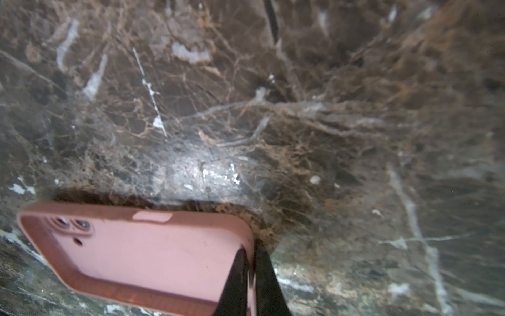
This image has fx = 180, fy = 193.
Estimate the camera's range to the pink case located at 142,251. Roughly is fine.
approximately 11 centimetres

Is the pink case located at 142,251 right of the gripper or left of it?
left

